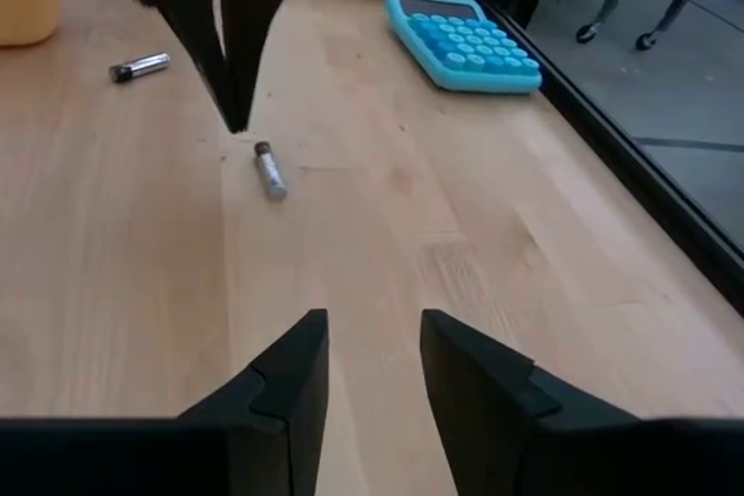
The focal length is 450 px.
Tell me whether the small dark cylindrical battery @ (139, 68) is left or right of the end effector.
Left.
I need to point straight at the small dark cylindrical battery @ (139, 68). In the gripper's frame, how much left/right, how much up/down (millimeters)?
145 millimeters left and 66 millimeters up.
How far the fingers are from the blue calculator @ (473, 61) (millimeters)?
~334 millimeters.
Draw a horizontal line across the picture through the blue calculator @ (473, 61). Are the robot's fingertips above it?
No.
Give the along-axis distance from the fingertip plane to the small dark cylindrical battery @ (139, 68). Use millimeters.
~238 millimeters.
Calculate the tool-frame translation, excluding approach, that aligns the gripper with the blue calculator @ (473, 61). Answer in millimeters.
107 millimeters right and 73 millimeters up.
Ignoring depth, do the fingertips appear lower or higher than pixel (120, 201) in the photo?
Lower.
